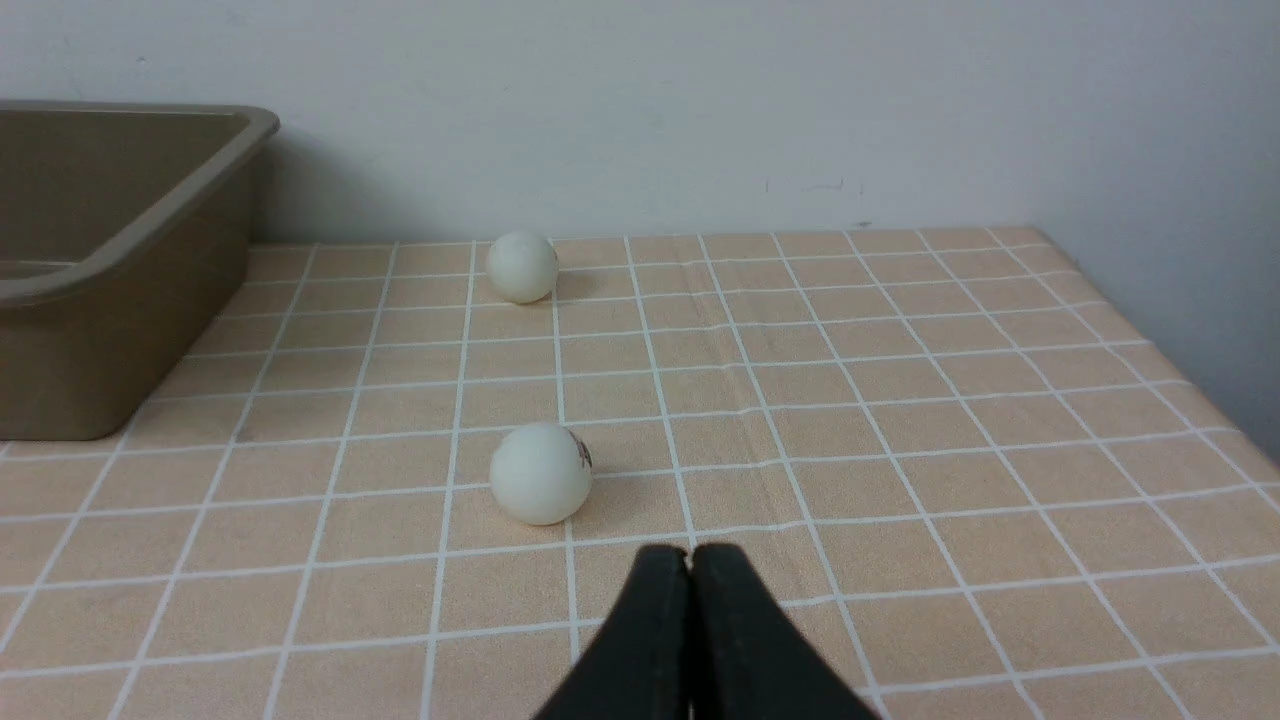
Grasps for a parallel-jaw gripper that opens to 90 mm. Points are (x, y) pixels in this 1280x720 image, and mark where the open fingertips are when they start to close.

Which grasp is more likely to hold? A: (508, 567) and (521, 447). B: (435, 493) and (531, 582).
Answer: A

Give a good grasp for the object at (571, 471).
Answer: [[463, 481], [632, 506]]

